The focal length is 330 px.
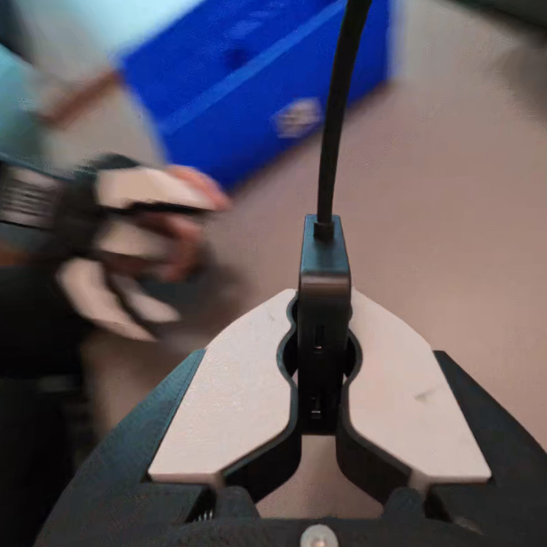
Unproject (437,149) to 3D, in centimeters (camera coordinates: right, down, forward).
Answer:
(17.1, -12.3, 33.7)

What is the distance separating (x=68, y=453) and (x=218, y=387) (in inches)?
15.25

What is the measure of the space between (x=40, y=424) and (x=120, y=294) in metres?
0.24

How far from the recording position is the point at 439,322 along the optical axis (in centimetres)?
25.0

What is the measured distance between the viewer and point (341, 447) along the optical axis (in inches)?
2.76

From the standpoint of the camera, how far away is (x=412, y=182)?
1.078 feet

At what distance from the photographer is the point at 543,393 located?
197mm

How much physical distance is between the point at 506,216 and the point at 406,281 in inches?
4.01

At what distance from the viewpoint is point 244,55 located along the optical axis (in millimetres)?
523

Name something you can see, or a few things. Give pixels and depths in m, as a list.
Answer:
- small black switch (324, 304): 0.086 m

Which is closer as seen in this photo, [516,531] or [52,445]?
[516,531]

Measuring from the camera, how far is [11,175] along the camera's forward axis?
0.868ft

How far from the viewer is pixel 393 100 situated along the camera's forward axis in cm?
39.7

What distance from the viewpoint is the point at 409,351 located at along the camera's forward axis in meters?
0.09

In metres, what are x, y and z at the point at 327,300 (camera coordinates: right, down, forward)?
(0.015, 0.008, 0.085)

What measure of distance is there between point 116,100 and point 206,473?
2.435 ft

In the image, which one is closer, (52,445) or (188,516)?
(188,516)
